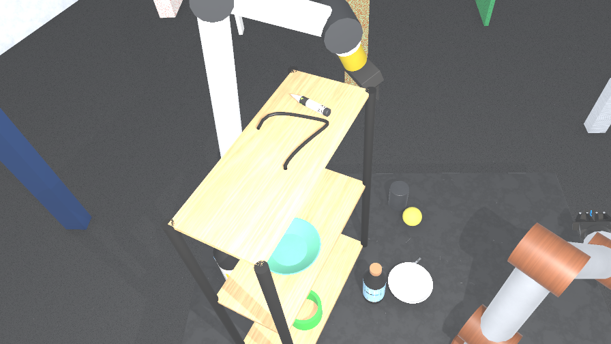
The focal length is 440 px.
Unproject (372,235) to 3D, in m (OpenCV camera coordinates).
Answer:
(0.201, 0.191, 1.304)

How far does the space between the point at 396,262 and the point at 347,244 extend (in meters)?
0.15

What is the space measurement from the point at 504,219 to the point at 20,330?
2.25 m

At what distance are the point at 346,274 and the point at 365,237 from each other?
0.385 feet

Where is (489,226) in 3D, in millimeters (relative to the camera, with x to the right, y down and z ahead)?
(544, 161, 1292)

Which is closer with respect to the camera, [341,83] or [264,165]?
[264,165]

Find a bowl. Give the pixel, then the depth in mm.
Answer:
[410,282], 1197 mm

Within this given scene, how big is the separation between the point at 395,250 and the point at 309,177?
2.129 feet

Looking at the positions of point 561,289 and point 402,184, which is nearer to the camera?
point 561,289

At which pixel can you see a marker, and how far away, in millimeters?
[313, 105], 799 millimeters

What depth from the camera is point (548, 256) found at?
0.73 meters

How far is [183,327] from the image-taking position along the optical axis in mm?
2083

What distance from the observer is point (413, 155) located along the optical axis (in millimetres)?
2637

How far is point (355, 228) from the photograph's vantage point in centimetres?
132.5

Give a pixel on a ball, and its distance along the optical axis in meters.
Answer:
(412,216), 1.274 meters

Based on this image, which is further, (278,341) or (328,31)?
(278,341)

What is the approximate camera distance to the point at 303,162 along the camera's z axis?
2.406 ft

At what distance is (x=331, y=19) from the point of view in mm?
944

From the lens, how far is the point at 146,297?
2196 mm

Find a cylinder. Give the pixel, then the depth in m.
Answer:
(398, 195), 1.288 m

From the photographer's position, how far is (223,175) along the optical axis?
2.391 ft
